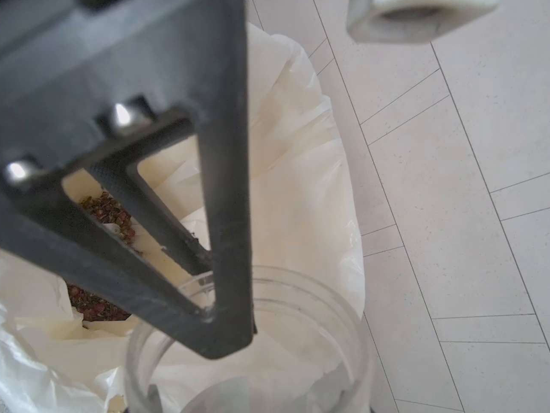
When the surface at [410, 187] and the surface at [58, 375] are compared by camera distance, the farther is the surface at [410, 187].
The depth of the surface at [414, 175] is 0.478 meters.
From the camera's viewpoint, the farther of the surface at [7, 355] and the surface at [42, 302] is the surface at [42, 302].
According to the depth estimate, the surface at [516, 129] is 0.390 meters from the camera.
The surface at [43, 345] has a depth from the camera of 0.109 meters.
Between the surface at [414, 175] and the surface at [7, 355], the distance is 0.505 meters.
